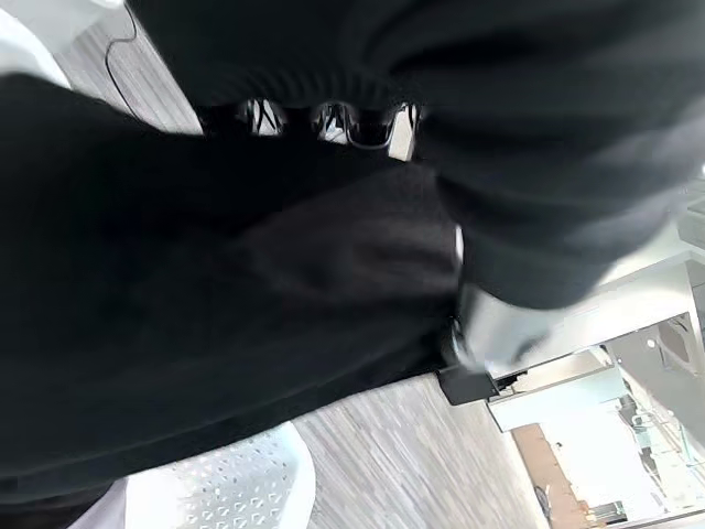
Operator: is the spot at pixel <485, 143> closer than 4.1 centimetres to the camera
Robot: Nope
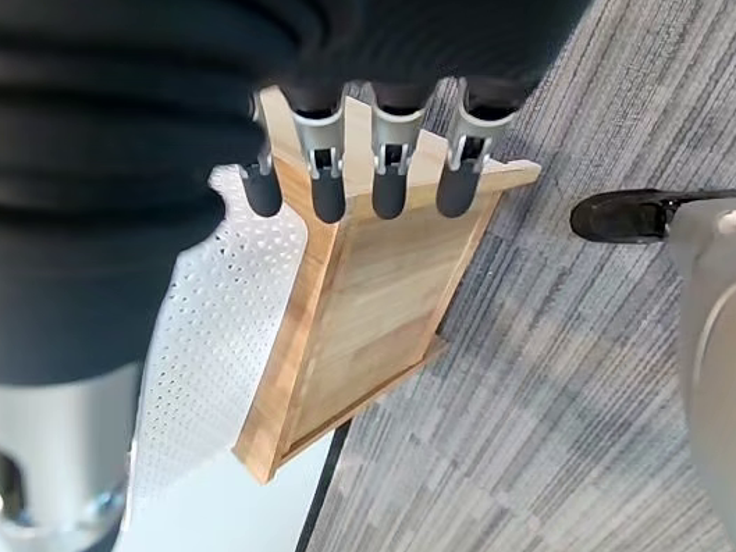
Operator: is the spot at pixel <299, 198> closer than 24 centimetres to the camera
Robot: Nope
